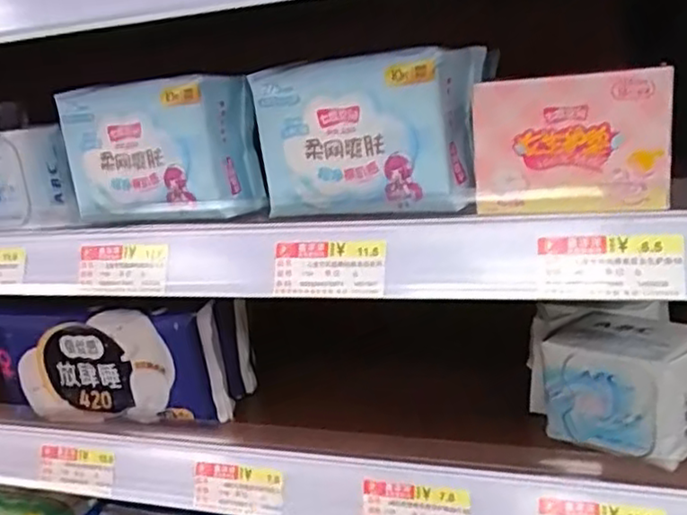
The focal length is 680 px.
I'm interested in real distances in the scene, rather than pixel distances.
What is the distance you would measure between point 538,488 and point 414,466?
0.238 feet

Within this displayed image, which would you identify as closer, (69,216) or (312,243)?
(312,243)

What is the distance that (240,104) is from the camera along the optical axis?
417 millimetres

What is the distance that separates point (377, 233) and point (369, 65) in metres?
0.090

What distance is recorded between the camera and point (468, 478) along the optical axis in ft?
1.293

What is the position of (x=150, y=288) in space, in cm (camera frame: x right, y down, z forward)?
(-11.6, 1.9, 40.6)

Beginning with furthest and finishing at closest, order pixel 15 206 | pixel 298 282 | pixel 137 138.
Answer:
pixel 15 206 → pixel 137 138 → pixel 298 282

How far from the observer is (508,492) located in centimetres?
38.2

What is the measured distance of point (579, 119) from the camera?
320mm

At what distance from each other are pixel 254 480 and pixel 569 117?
11.47 inches

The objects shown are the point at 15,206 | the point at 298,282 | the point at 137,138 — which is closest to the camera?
the point at 298,282

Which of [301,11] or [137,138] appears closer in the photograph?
[301,11]

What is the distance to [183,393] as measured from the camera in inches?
18.69

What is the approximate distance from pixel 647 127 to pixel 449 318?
0.226 metres

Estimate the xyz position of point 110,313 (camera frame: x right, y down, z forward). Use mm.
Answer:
(-162, 39, 472)

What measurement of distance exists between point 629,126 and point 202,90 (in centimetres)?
23.2

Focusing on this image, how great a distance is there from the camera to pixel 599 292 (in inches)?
12.38

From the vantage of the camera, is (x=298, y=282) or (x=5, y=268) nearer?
(x=298, y=282)

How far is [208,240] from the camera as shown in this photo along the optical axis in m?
0.408

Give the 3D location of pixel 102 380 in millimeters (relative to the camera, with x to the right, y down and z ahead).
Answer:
(-171, 88, 480)

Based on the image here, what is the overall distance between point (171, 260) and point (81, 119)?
0.354ft

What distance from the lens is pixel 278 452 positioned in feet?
1.420

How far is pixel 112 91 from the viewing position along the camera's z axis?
42.1 cm
